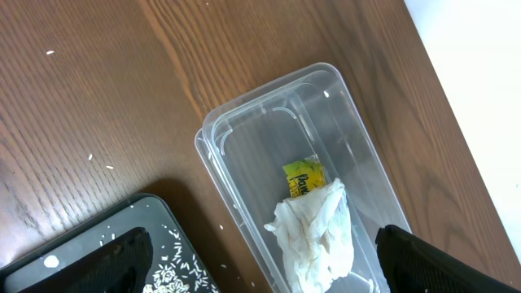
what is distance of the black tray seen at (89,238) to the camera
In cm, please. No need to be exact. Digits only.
27
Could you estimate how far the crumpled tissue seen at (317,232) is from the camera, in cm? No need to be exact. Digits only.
30
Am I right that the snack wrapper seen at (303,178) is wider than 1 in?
yes
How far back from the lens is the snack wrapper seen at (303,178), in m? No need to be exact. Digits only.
0.31
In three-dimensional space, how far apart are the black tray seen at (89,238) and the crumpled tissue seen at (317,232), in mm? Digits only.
242
